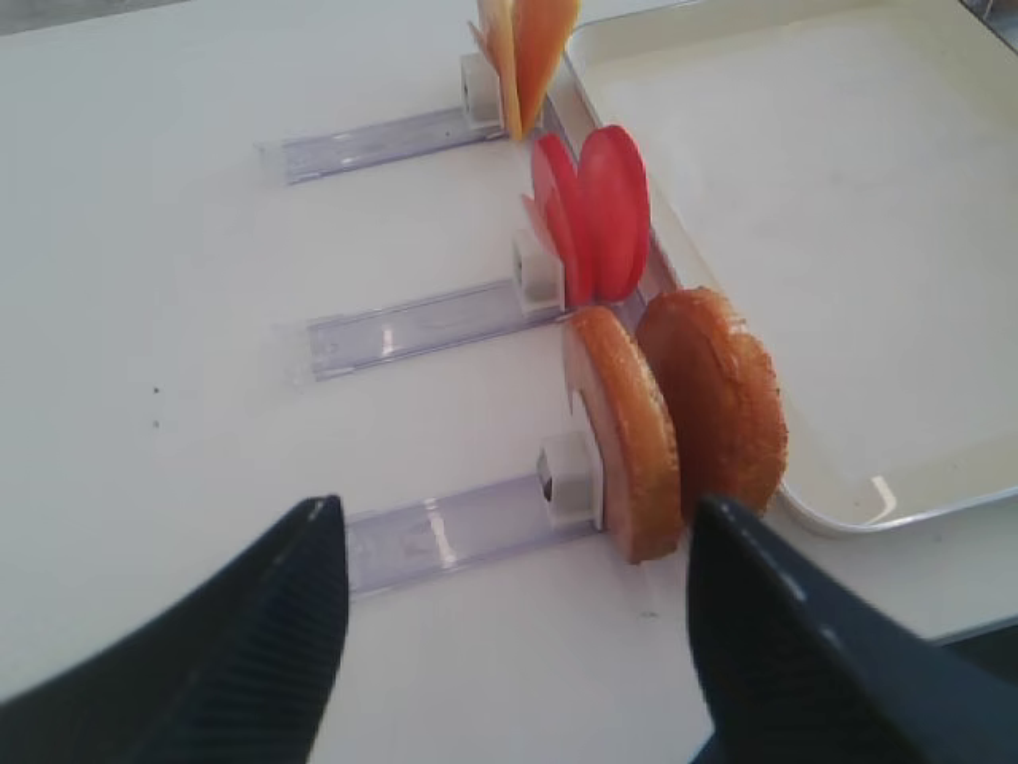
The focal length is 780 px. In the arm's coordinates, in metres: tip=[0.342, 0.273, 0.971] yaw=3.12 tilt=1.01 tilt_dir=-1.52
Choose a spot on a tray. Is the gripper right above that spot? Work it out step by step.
Tray: pixel (826, 222)
Going straight down, the gripper lands at: (573, 752)
Offset right in the picture: about 0.150 m
Offset up in the picture: about 0.253 m
Picture right, in the arm's axes = (cos(yaw), sin(yaw)) = (cos(3.12), sin(3.12)) = (-1.000, 0.022)
Picture up, in the arm's axes = (-sin(yaw), cos(yaw)) = (-0.022, -1.000)
Move = offset right * picture right + offset up * picture up = 0.150 * (-1.000, 0.022) + 0.253 * (-0.022, -1.000) = (-0.156, -0.250) m
Target = tip + move = (0.342, 0.273) + (-0.156, -0.250) = (0.186, 0.023) m
Length of the move = sqrt((-0.156)^2 + (-0.250)^2) = 0.295 m
Lined up (within 0.02 m)? 0.295 >= 0.02, so no
